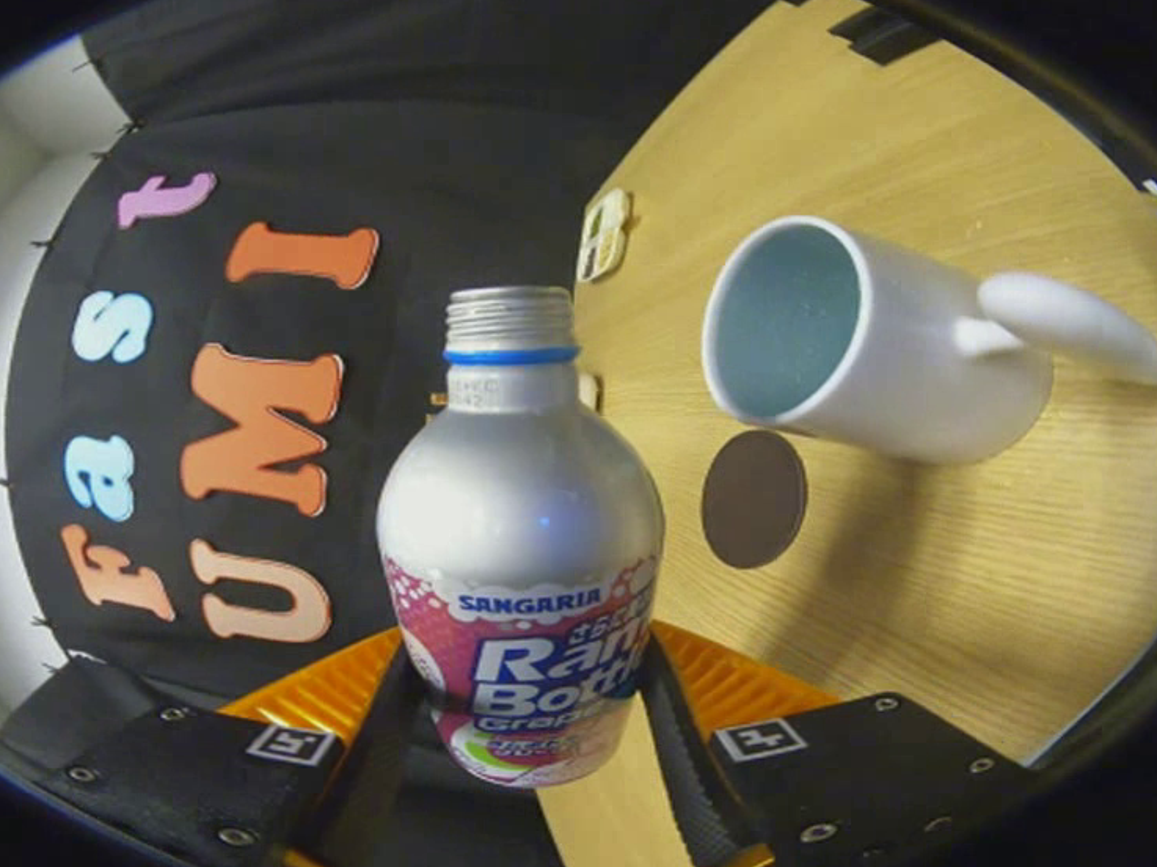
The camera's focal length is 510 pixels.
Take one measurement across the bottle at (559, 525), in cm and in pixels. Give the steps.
True size ≈ 5.7 cm
Endpoints: (383, 567), (660, 502)
Size in pixels = √((660 - 383)² + (567 - 502)²) = 285 px
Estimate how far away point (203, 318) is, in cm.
68.2
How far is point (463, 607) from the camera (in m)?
0.091
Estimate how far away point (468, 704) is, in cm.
10.4
